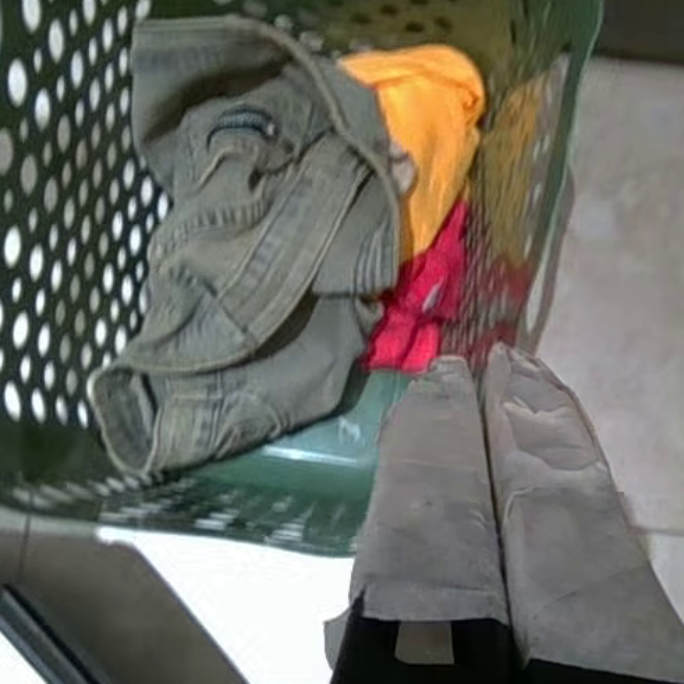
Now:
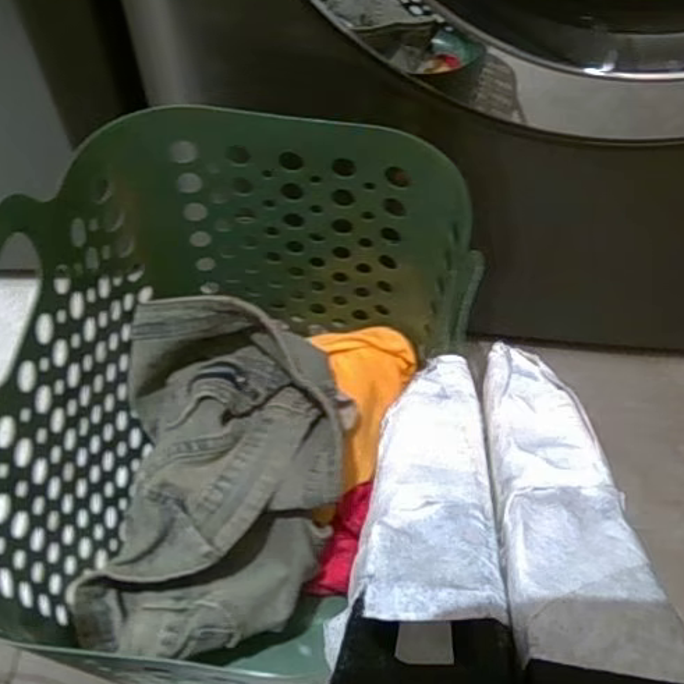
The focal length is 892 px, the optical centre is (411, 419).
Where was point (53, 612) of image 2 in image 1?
[73, 414]
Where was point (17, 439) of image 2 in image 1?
[3, 232]
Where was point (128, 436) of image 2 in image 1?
[139, 191]
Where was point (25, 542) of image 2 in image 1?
[30, 346]
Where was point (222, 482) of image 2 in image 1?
[254, 263]
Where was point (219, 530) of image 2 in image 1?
[255, 317]
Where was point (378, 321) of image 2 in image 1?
[438, 37]
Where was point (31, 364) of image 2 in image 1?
[7, 133]
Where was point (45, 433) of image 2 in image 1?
[37, 215]
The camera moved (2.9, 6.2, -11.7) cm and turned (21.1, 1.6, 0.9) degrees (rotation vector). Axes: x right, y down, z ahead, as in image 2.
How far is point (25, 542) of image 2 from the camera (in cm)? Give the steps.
Match in image 1: (30, 346)
Lens distortion: small
Corrected for the turn = (30, 346) rotated by (-21.1, -1.6, -0.9) degrees = (-15, 690)
Shift in y = 690 − 542 = 148 px
Pixels from centre = 690 − 419 = 271 px
Depth = (focal length × move down − pixels from centre × move ahead) ÷ shift = (892 × 6.2 − 271 × (-11.7)) ÷ 148 = (5530.4 − (-3170.7)) ÷ 148 = 8701.1 ÷ 148 = 58.8 cm
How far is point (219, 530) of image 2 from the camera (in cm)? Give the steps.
Match in image 1: (255, 317)
Lens distortion: small
Corrected for the turn = (255, 317) rotated by (-21.1, -1.6, -0.9) degrees = (225, 654)
Shift in y = 654 − 530 = 124 px
Pixels from centre = 654 − 419 = 235 px
Depth = (focal length × move down − pixels from centre × move ahead) ÷ shift = (892 × 6.2 − 235 × (-11.7)) ÷ 124 = (5530.4 − (-2749.5)) ÷ 124 = 8279.9 ÷ 124 = 66.8 cm
